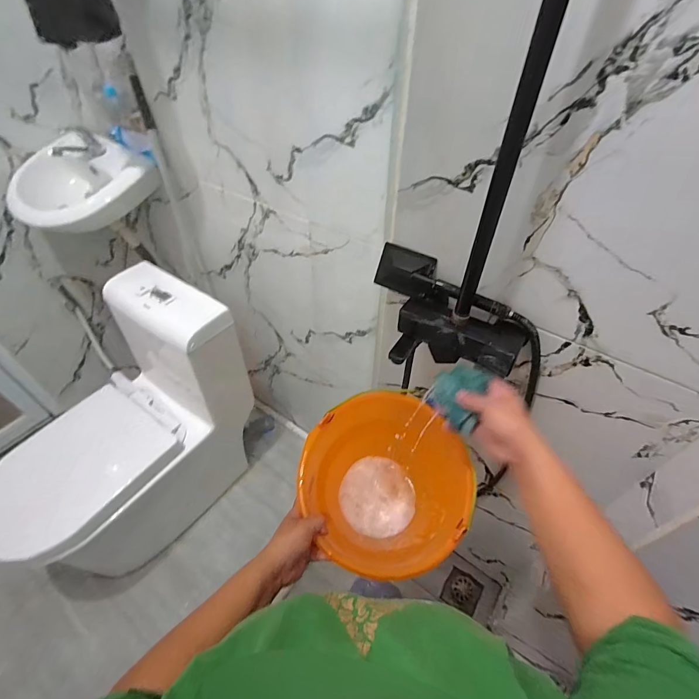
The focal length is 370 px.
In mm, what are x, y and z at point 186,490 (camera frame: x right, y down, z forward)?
(-515, 444, 1193)

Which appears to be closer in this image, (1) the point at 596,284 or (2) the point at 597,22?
(2) the point at 597,22

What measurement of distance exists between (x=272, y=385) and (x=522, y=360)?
1.059 meters

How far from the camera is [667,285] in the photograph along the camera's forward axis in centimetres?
45.8

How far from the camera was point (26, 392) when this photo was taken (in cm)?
148.6

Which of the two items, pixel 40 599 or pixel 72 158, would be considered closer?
pixel 72 158

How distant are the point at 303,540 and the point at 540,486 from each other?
0.294 m

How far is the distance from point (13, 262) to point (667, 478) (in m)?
1.799

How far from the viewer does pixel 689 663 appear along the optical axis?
0.910 ft

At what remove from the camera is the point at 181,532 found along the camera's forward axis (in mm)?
1301

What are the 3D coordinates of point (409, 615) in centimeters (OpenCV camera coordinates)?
(5.2, 23.0, 32.8)

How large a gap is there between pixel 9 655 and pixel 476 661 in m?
1.677

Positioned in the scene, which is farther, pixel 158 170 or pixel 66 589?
pixel 66 589

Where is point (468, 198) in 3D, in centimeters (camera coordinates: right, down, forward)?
(17.4, -22.2, 54.2)

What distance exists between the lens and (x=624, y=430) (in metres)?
0.618

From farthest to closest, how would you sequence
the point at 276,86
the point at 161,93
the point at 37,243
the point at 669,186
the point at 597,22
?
the point at 37,243 → the point at 161,93 → the point at 276,86 → the point at 669,186 → the point at 597,22

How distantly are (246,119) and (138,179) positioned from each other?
0.460 meters

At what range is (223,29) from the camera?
67.4cm

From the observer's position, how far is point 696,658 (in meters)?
0.286

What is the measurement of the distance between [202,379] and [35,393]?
0.990m

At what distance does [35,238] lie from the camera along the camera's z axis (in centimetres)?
124.2

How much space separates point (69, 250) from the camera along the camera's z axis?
4.370 ft

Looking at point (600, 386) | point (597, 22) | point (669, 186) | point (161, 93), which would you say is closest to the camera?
point (597, 22)
